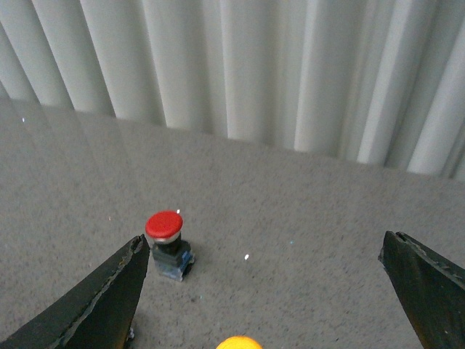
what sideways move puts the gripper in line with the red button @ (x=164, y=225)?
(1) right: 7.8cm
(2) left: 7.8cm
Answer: (2)
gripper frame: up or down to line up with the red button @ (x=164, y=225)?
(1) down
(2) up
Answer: (1)
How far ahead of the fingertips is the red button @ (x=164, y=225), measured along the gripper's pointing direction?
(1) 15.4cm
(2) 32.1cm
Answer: (1)
